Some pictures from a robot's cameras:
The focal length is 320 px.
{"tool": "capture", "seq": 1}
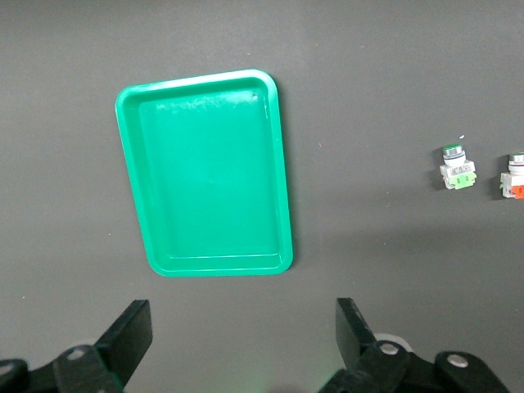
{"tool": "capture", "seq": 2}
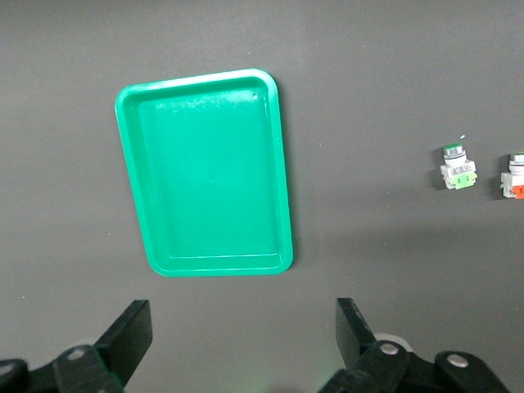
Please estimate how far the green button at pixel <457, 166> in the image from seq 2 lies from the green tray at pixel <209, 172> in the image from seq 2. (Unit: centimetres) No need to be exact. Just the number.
38
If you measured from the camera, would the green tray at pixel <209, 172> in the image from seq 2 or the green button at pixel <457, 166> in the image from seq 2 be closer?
green button
